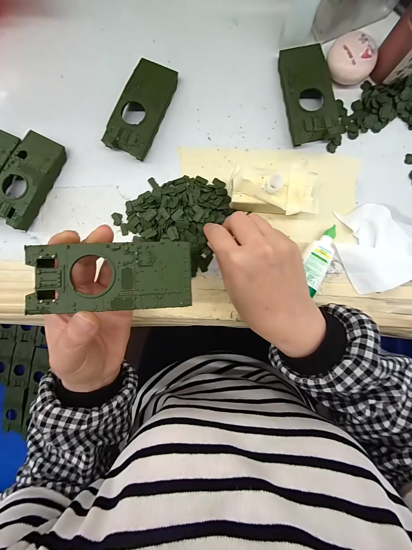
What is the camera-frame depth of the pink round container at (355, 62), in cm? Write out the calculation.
Edges: (352, 31), (352, 86)
Actual size across the line of sight ≈ 5.8 cm
Size in the image = 86 - 31 = 55 px
Focal length ≈ 230 px
Distance = focal length * actual size / size in the image = 230 * 5.8 / 55 = 24.3 cm
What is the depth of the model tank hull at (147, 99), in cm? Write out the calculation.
Edges: (160, 64), (121, 150)
Actual size across the line of sight ≈ 10.5 cm
Size in the image = sqrt((160 - 121)^2 + (150 - 64)^2) = 94 px
Distance = focal length * actual size / size in the image = 230 * 10.5 / 94 = 25.7 cm
